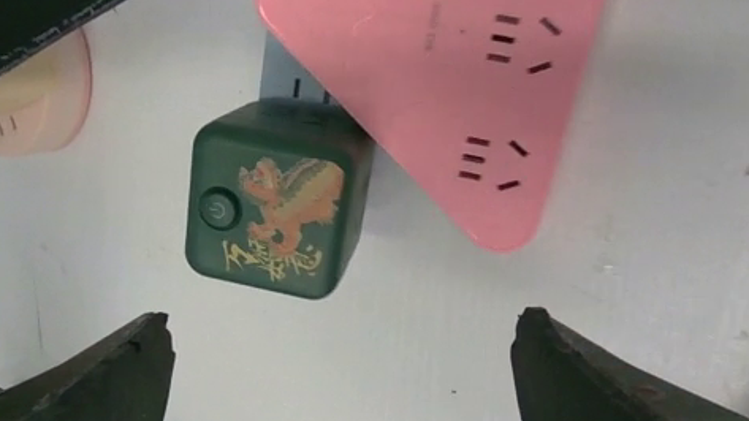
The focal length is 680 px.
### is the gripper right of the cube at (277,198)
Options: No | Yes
Yes

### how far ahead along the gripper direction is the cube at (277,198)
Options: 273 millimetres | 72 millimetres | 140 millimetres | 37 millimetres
72 millimetres

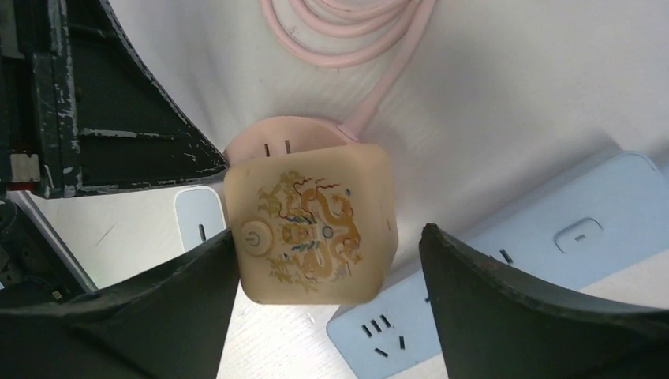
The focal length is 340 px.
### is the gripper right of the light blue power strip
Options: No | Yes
No

